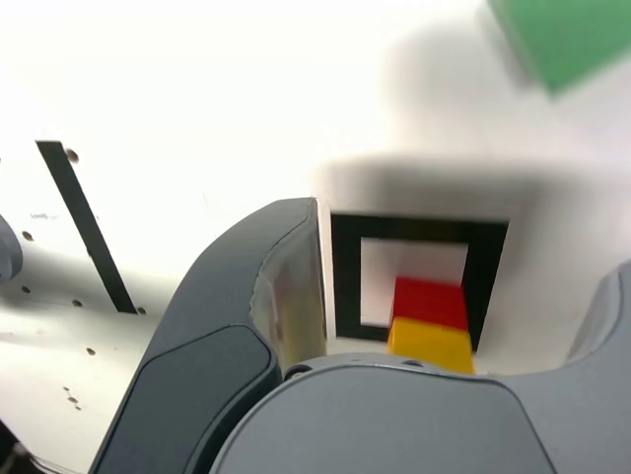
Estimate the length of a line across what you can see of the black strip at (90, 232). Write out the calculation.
Physical span ≈ 14.7 cm
Opposite edges: (47, 141), (129, 312)
Apparent span = √((129 - 47)² + (312 - 141)²) = 190 px
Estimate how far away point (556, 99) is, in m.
0.169
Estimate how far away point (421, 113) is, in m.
0.185
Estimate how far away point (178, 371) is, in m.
0.068
